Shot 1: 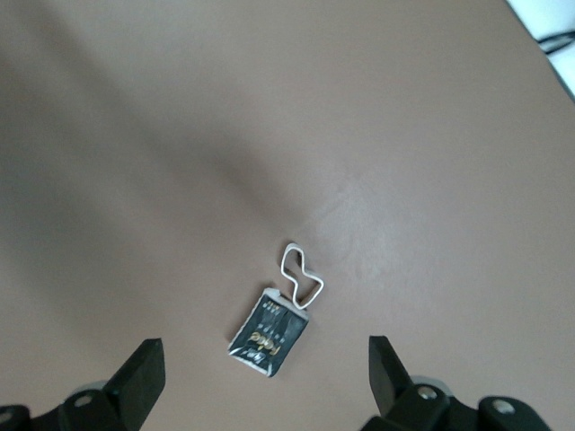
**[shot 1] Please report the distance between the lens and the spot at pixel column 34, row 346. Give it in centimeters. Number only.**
36.9

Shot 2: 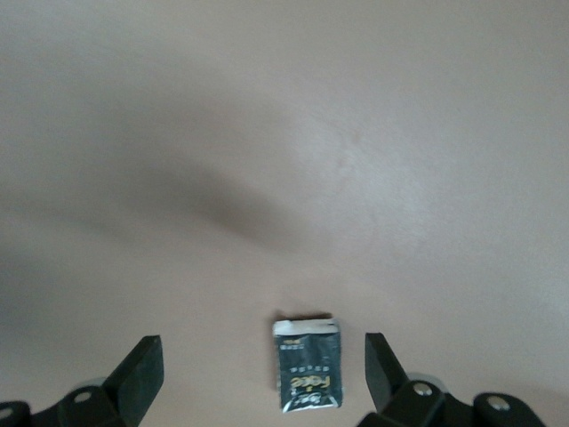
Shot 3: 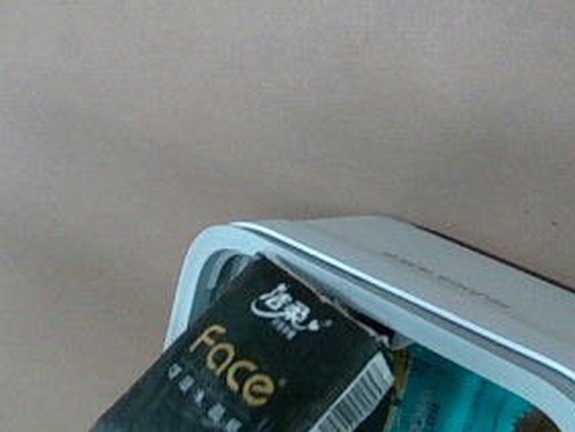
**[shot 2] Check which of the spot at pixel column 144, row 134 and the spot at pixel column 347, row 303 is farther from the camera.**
spot at pixel column 347, row 303

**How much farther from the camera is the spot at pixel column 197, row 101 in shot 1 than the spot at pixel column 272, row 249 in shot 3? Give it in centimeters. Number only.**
9.4

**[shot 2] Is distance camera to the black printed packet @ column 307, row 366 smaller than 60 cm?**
Yes

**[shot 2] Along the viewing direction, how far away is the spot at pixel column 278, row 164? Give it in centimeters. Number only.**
25.7

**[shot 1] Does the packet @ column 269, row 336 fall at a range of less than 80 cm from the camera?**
Yes

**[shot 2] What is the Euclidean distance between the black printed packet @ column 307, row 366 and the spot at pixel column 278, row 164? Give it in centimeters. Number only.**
15.7

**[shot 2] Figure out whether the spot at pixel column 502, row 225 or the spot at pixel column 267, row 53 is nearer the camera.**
spot at pixel column 267, row 53

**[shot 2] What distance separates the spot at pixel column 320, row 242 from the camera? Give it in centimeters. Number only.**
27.4

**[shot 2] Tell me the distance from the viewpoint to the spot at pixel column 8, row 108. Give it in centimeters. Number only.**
23.6

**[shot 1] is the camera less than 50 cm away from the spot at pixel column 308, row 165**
Yes

